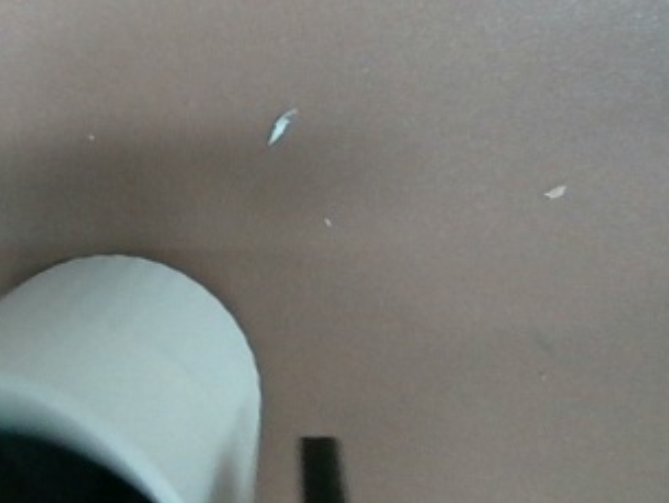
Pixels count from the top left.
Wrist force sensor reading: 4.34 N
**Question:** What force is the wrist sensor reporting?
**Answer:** 4.34 N

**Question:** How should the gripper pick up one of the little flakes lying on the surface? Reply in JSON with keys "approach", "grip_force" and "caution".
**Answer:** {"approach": "come straight down slowly and pinch the flake by its edges", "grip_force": "very light", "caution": "it looks thin and may tear, slip or blow away"}

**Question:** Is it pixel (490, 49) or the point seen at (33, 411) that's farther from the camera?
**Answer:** pixel (490, 49)

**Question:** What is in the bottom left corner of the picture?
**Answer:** A pale, rounded object with a dark opening

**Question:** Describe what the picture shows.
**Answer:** A close view of a plain brownish surface with a few small pale flakes scattered on it, with part of a whitish rounded object and a dark strip at the bottom edge.

